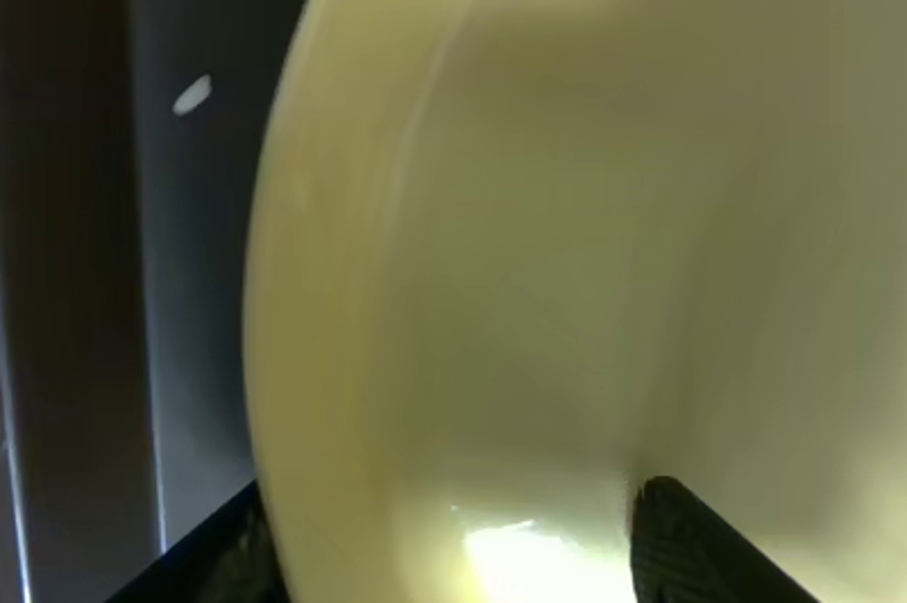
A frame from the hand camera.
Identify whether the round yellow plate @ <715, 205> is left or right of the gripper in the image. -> right
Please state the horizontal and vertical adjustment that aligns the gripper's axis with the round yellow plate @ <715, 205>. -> right: 1.2 inches, up: 1.6 inches
